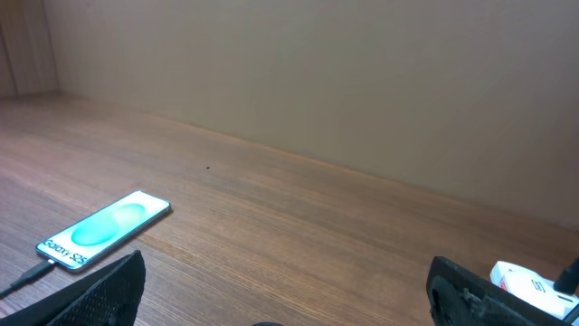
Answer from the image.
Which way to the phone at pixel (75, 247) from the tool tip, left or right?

Left, I think.

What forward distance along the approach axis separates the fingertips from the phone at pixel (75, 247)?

The phone at pixel (75, 247) is 183 mm ahead.

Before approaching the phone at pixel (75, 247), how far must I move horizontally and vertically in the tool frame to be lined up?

The gripper should go 238 mm to the left and 152 mm down.

